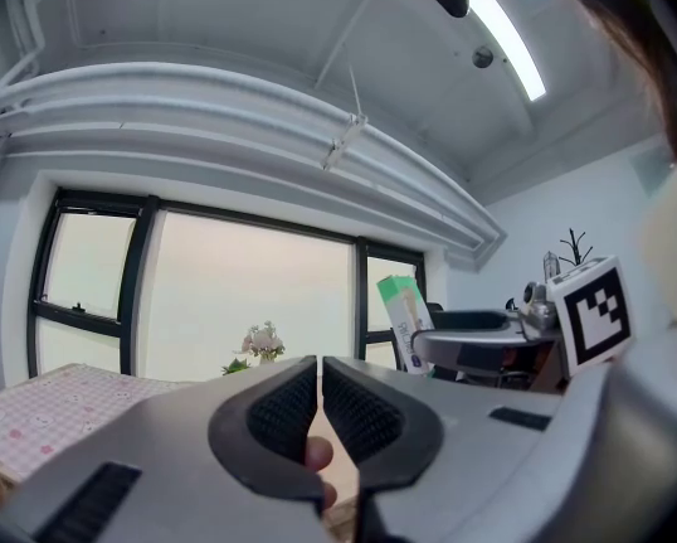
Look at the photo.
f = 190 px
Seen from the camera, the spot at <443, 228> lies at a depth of 2019 millimetres.
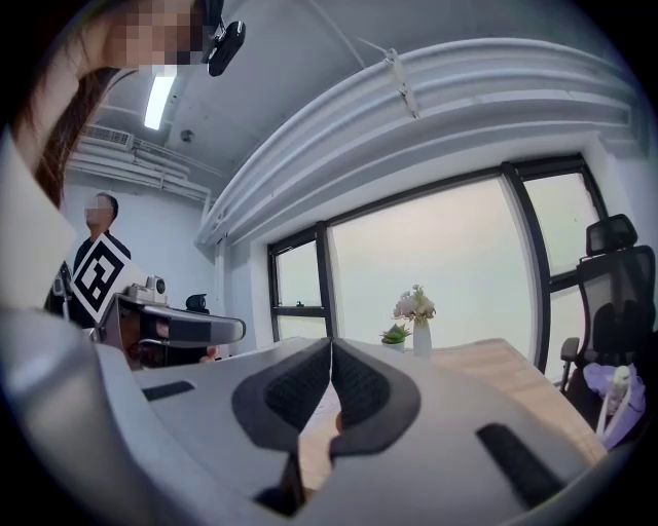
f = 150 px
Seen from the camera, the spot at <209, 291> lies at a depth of 2049 millimetres.
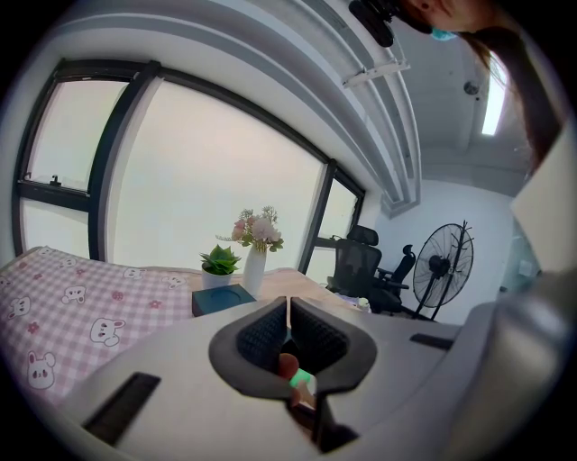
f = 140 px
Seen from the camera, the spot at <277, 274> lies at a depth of 751 millimetres.
